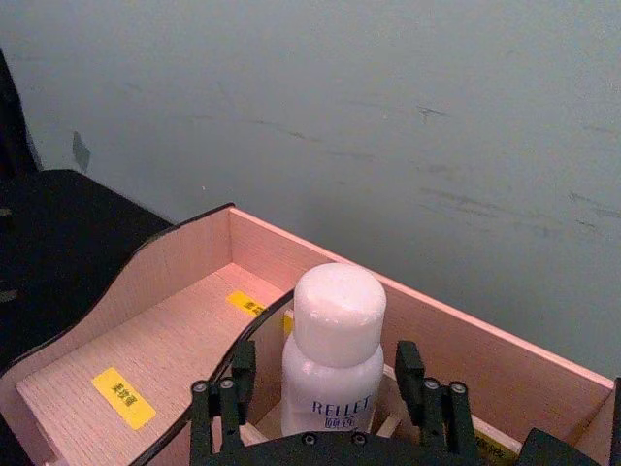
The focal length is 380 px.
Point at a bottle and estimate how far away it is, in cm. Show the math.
Pixel: (333, 356)
Opposite edges: (285, 348), (383, 352)
Size in the image = √((383 − 285)² + (352 − 348)²) = 98 px
Physical size ≈ 4.0 cm
Depth = focal length × physical size ÷ size in the image = 380 × 4.0 ÷ 98 = 15.5 cm
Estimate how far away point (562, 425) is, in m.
0.199
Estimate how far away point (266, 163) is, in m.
0.403
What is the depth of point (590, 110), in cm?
22.2
